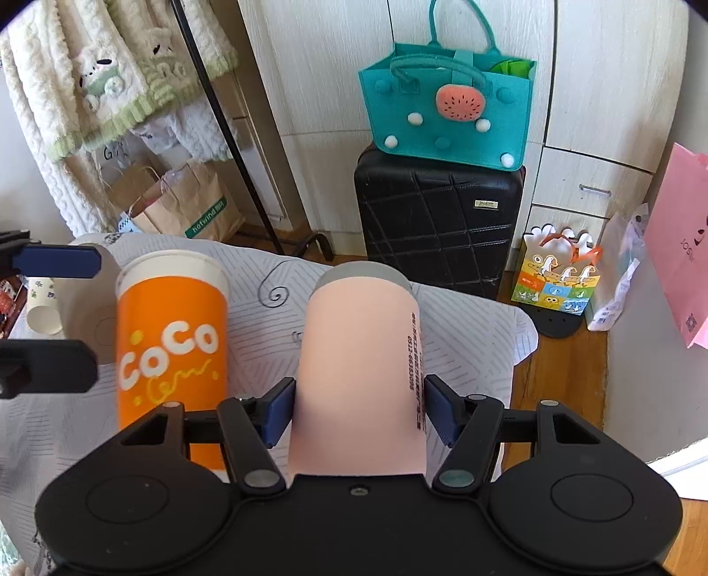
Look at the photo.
nearer the camera? the spot at <294, 458> or the spot at <248, 464>

spot at <248, 464>

Is it the case that the spot at <529, 114> is closer to the camera than the spot at <285, 167>?

Yes.

Find the distance between the spot at <416, 161> and the camera. (Unit: centimeters)

60.2

Give an estimate of the distance between the spot at <294, 458> and the spot at <416, 161>. (Unit: centimeters)

61.6

camera to the spot at <342, 328> distance pls
(Unit: centimeters)

13.4

Guess how far the spot at <623, 214> is from the lens. (Unit: centimeters)

65.6

Please compute the straight-line distance between the spot at <342, 328> and the spot at <248, 464>. (Unit: centimeters)

7.9

